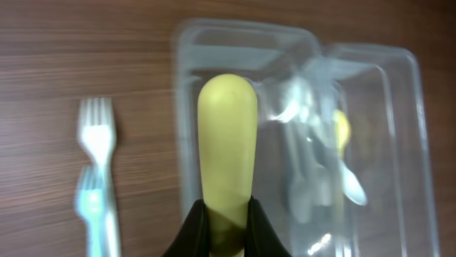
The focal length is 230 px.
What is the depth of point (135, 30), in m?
0.25
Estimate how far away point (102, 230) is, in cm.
22.9
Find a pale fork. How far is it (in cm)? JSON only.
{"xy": [97, 126], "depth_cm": 22.8}
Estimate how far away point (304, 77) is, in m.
0.32
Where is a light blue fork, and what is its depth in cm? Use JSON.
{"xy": [89, 203], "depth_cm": 22.5}
